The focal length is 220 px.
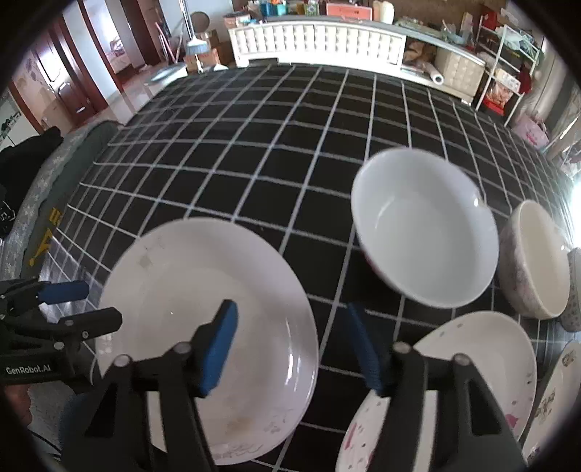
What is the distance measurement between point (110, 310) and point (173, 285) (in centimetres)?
5.6

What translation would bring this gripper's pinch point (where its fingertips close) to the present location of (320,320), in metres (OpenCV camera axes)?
(0.019, 0.017, 0.022)

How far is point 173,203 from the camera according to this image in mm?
205

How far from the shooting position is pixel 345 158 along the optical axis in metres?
0.21

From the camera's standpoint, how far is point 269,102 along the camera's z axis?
0.27 m

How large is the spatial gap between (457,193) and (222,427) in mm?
246

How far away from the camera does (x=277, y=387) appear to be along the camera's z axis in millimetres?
116

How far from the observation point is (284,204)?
0.632ft

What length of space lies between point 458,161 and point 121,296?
0.39m

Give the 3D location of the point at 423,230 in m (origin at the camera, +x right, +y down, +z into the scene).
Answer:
(0.104, -0.012, 0.152)

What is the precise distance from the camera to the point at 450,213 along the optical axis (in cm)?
14.2

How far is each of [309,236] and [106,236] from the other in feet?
0.78

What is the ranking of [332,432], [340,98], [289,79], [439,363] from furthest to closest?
[289,79] → [340,98] → [332,432] → [439,363]

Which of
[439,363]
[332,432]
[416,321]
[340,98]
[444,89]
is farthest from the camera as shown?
[444,89]

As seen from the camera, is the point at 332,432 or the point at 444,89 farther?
the point at 444,89

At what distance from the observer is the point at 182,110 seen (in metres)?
0.29

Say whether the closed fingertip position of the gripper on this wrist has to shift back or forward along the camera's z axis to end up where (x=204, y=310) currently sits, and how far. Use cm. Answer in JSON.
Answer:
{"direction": "forward", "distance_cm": 2.0}

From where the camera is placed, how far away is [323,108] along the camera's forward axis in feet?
0.82

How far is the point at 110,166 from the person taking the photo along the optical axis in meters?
0.26

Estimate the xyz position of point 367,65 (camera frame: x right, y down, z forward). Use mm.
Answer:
(501, -1194, 1045)

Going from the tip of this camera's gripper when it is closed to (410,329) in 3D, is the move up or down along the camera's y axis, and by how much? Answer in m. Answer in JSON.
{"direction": "down", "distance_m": 0.027}

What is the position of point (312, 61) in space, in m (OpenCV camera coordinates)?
(0.140, -1.258, 1.121)

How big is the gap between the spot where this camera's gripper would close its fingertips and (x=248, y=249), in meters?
0.05

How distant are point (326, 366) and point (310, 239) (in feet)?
0.32

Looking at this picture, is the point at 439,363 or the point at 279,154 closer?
the point at 439,363

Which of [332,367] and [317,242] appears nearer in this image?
[332,367]
